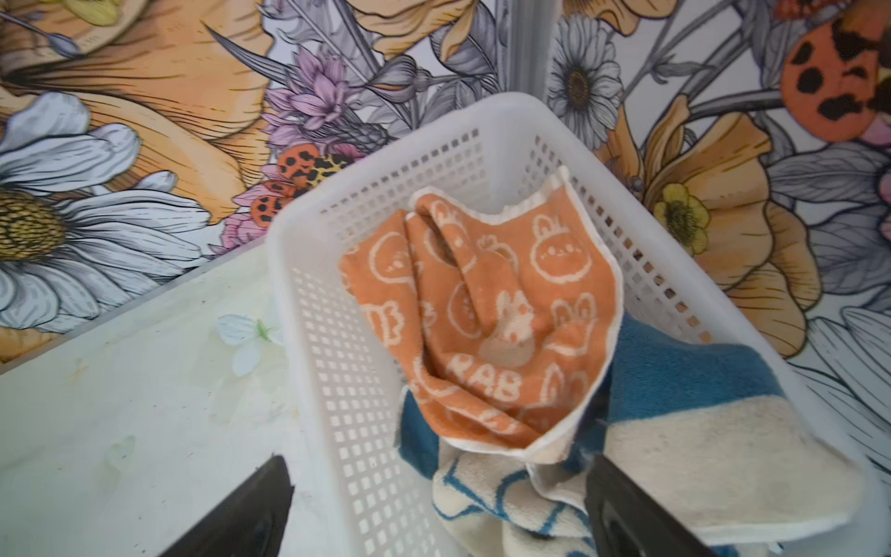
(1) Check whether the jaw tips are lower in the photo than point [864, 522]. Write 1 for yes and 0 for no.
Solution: 0.
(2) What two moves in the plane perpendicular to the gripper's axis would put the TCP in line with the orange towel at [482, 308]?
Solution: Move 4.1 centimeters right and 4.0 centimeters down.
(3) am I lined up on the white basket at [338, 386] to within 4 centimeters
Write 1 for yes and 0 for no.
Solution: 0
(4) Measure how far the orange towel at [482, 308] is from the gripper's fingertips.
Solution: 17.6 centimeters away.
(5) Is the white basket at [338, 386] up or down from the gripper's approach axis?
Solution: Move down.
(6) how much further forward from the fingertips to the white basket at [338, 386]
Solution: 12.2 centimeters forward.
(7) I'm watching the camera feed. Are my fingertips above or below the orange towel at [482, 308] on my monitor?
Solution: The fingertips appear below the orange towel at [482, 308] in the camera image.
